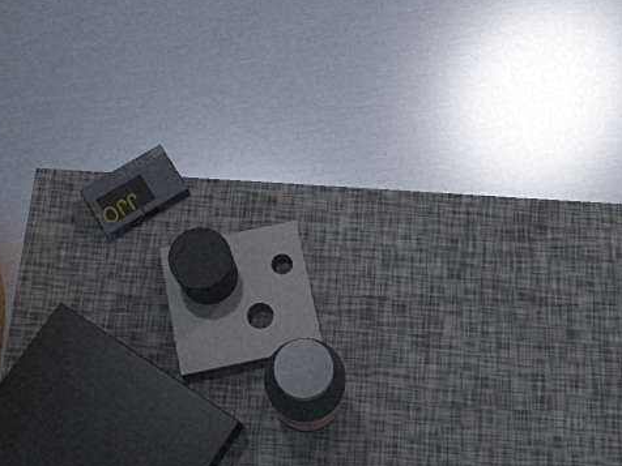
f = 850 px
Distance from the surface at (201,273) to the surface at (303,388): 11.8 centimetres
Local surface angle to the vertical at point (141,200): 90 degrees
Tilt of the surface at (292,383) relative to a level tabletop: 0 degrees
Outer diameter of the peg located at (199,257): 3.8 centimetres
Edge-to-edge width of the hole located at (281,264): 1.4 centimetres
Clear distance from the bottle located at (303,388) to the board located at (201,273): 0.5 centimetres
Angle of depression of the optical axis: 72 degrees
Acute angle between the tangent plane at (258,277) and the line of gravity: 90 degrees
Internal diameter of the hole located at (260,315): 1.7 centimetres
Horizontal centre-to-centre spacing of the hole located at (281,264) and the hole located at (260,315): 3.7 centimetres
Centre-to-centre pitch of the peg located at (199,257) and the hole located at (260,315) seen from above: 4.3 centimetres
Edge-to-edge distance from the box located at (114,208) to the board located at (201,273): 2.7 centimetres
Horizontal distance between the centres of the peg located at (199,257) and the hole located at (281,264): 4.8 centimetres
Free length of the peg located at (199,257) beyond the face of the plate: 4.5 centimetres
